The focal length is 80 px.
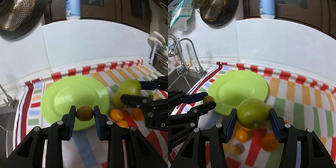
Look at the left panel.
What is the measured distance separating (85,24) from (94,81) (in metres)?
0.233

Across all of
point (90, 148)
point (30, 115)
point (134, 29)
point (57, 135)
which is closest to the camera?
point (57, 135)

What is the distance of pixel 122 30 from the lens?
29.6 centimetres

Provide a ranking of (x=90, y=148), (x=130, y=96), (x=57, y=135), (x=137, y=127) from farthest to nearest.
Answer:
(x=137, y=127), (x=90, y=148), (x=130, y=96), (x=57, y=135)

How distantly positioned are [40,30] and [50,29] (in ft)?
0.128

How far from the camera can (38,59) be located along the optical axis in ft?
0.910

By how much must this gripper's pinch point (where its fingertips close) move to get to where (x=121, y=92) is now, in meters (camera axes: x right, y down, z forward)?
(0.073, -0.024, 0.014)

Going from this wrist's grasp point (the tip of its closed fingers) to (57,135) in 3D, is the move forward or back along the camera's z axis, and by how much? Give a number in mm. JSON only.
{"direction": "back", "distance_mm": 72}

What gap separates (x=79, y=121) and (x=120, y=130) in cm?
13.8

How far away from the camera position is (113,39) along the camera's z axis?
32.1 centimetres

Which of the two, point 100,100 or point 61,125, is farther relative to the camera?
point 100,100

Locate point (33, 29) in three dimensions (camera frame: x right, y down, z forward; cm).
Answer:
(-18.6, -20.5, 19.5)

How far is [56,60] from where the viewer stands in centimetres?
30.9

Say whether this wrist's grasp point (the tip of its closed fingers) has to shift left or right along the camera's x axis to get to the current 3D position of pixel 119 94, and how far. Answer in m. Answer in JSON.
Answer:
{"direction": "right", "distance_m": 0.072}

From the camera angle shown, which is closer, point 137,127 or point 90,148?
point 90,148

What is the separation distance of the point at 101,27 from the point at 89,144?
1.338 ft

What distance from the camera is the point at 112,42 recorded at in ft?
1.079

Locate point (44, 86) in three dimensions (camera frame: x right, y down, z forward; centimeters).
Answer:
(-17.2, 1.1, 31.9)

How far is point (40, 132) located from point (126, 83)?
15.8cm

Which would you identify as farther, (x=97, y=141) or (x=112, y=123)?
(x=97, y=141)

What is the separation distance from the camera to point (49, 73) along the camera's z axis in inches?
12.48

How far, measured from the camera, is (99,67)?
1.215 ft

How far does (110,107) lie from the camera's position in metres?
0.225

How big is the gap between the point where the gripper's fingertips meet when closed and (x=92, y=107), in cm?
10.0

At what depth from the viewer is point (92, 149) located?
135 millimetres

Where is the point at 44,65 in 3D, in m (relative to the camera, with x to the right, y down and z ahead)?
(-0.169, -0.080, 0.304)

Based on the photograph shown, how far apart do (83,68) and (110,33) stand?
21.1 cm
